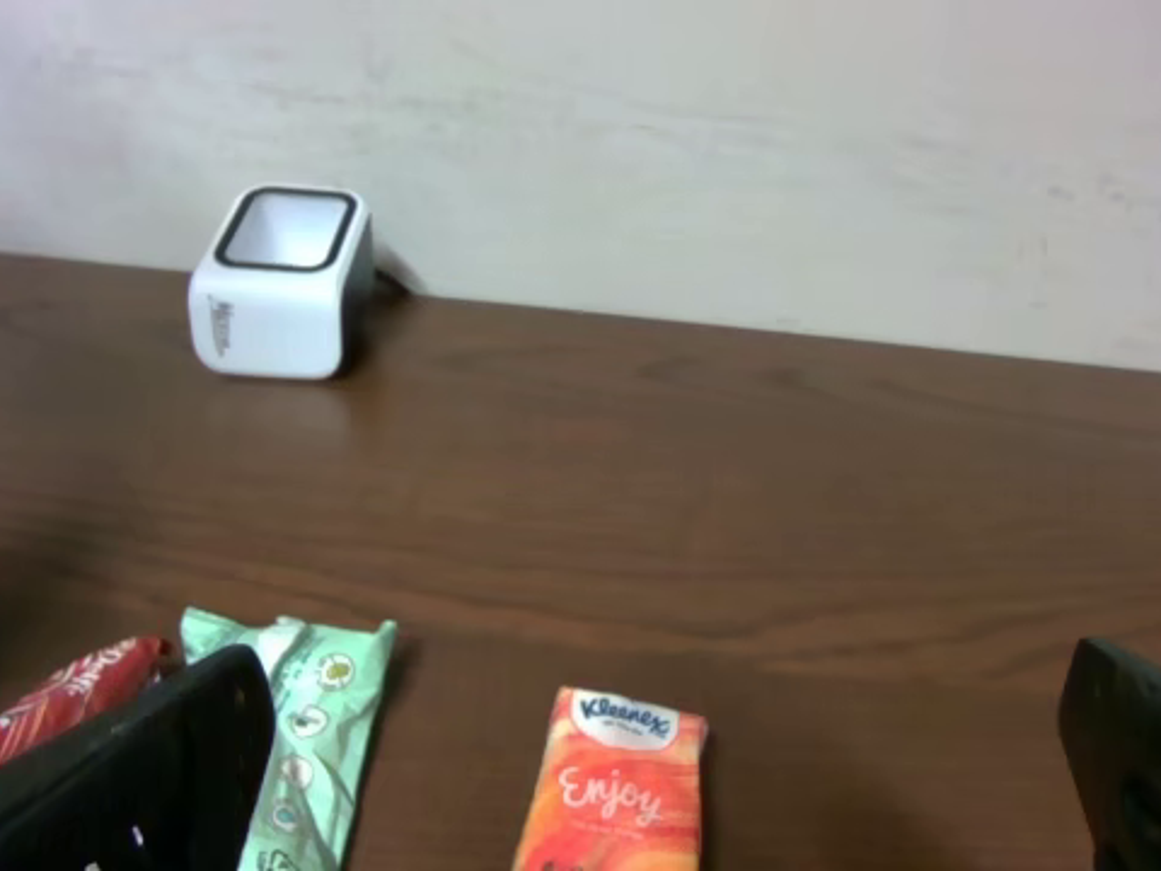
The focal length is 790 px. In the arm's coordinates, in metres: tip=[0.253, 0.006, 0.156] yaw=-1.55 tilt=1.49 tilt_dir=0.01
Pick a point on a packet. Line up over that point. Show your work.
Packet: at (615, 821)
Spot straight below the gripper: below the image
Gap right in the image ≈ -0.002 m
Gap up in the image ≈ 0.069 m
Image right, in the arm's axes = (cos(yaw), sin(yaw)) = (cos(-1.55), sin(-1.55)) = (0.021, -1.000)
Image up, in the arm's axes = (-sin(yaw), cos(yaw)) = (1.000, 0.021)
Move = gap right × image right + gap up × image up = -0.002 × (0.021, -1.000) + 0.069 × (1.000, 0.021) = (0.069, 0.003) m
Target = tip + move = (0.253, 0.006) + (0.069, 0.003) = (0.322, 0.009) m
Distance to move = √(0.069² + 0.003²) = 0.069 m
Lined up before the move (within 0.02 m)? 0.069 ≥ 0.02, so no
